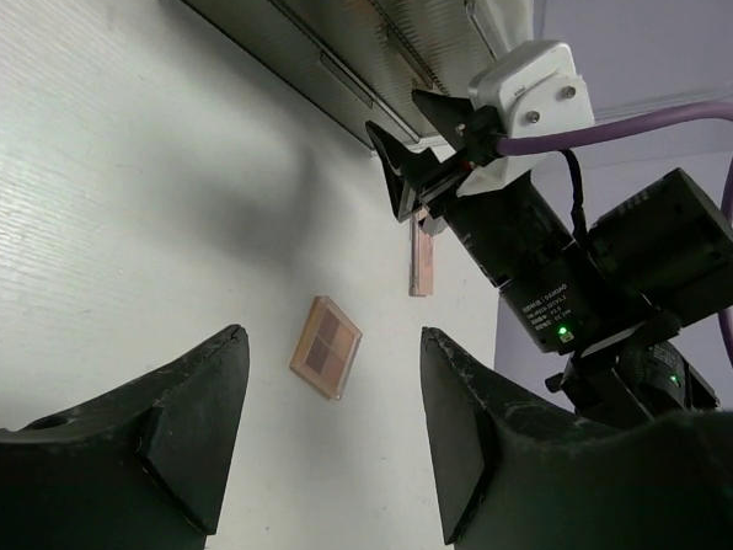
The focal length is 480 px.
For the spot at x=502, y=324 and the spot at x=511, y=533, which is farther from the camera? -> the spot at x=502, y=324
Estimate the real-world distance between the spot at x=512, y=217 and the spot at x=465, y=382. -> 8.2 inches
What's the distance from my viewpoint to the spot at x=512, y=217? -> 11.3 inches
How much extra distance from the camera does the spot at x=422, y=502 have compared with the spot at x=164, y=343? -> 11.6 inches
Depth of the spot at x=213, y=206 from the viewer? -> 12.5 inches
